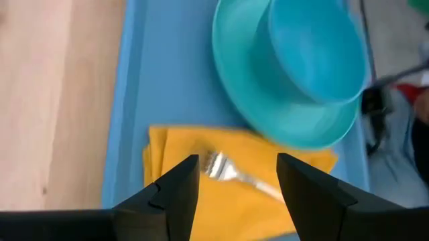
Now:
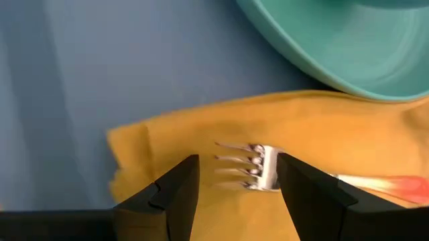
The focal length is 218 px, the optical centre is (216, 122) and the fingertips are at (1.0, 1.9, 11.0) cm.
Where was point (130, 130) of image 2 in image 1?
[160, 128]
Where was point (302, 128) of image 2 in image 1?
[242, 152]
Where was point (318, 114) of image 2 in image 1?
[251, 147]
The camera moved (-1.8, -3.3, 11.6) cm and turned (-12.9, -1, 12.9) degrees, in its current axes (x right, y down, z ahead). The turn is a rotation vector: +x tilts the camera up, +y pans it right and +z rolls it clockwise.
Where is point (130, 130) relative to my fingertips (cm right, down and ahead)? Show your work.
Same point in image 1: (160, 128)
Lens distortion: small
With the camera's turn undone = (160, 128) rotated by (12.9, 1, -12.9) degrees = (161, 91)
Shift in y = 91 - 130 = -39 px
Pixels from centre = 91 - 122 = -31 px
Depth = (focal length * move down - pixels from centre * move ahead) / shift = (218 * (-3.3) - (-31) * 11.6) / (-39) = (-719.4 - (-359.6)) / (-39) = -359.8 / (-39) = 9.2 cm
Right of the camera = (x - centre x) * depth / focal length = (130 - 216) * 9.2 / 218 = -3.6 cm
Down from the camera = (y - centre y) * depth / focal length = (130 - 122) * 9.2 / 218 = 0.3 cm
Offset = (right, down, depth) - fingertips = (-3.6, 0.3, 9.2) - (1.0, 1.9, 11.0) = (-4.6, -1.6, -1.8) cm
Between the fingers? no
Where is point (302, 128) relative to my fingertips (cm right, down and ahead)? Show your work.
Same point in image 1: (242, 152)
Lens distortion: small
With the camera's turn undone = (242, 152) rotated by (12.9, 1, -12.9) degrees = (246, 96)
Shift in x = 246 - 302 = -56 px
Pixels from centre = 246 - 216 = 30 px
Depth = (focal length * move right - pixels from centre * move ahead) / shift = (218 * (-1.8) - 30 * 11.6) / (-56) = (-392.4 - 348) / (-56) = -740.4 / (-56) = 13.2 cm
Right of the camera = (x - centre x) * depth / focal length = (302 - 216) * 13.2 / 218 = 5.2 cm
Down from the camera = (y - centre y) * depth / focal length = (128 - 122) * 13.2 / 218 = 0.4 cm
Offset = (right, down, depth) - fingertips = (5.2, 0.4, 13.2) - (1.0, 1.9, 11.0) = (4.2, -1.5, 2.2) cm
Between the fingers? no
